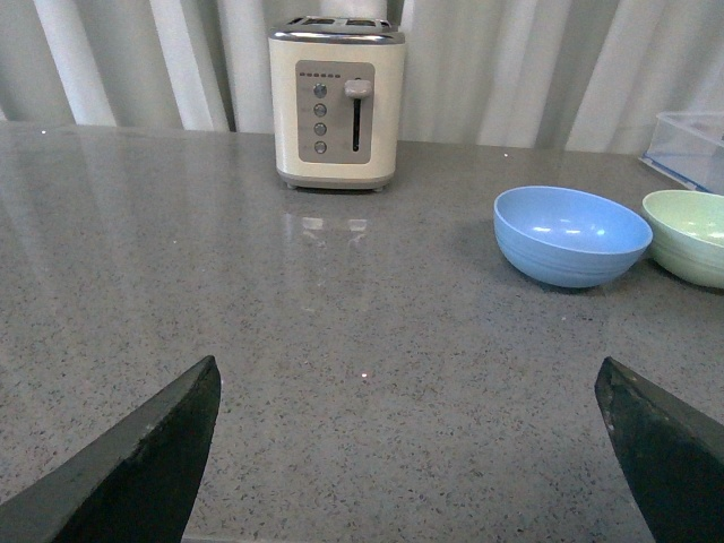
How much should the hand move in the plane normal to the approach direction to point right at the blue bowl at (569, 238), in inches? right 8.1, then down 5.0
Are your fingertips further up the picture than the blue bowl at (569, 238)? no
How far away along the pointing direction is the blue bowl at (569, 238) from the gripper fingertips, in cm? 34.6
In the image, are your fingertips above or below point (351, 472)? above
